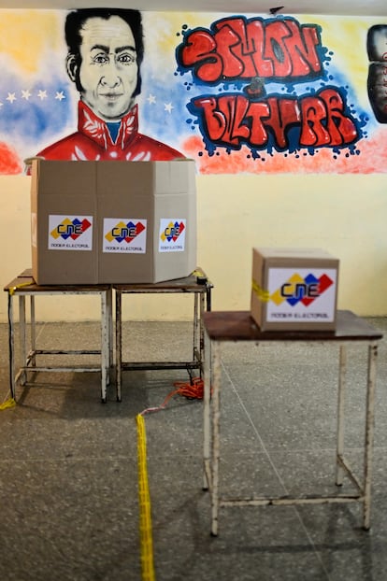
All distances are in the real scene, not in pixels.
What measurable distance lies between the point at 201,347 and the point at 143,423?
707mm

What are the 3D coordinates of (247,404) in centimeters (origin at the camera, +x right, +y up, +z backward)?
(27, -58, -355)

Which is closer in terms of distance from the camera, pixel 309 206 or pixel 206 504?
pixel 206 504

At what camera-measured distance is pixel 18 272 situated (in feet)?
17.7

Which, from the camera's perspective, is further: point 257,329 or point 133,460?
point 133,460

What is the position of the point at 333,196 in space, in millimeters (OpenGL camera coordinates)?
(1091, 734, -5523)

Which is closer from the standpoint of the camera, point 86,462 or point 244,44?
point 86,462

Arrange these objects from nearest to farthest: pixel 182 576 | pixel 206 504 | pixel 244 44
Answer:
pixel 182 576
pixel 206 504
pixel 244 44

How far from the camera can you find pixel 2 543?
7.33ft

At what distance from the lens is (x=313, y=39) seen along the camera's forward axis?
5.30m

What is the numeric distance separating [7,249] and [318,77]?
269cm

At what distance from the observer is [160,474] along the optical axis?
8.99 ft

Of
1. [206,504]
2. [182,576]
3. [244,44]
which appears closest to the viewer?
[182,576]

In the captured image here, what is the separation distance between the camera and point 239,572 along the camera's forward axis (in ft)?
6.85

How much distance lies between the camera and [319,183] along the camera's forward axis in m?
5.48

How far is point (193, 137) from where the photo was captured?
17.4 feet

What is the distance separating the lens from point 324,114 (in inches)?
212

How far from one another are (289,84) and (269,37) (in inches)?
14.6

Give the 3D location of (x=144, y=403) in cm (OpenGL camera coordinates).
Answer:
(-25, -57, -359)

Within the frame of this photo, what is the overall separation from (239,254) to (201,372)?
1.81 meters

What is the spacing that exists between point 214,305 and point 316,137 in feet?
4.97

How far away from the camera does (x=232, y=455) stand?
2.91m

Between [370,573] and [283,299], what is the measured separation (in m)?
0.85
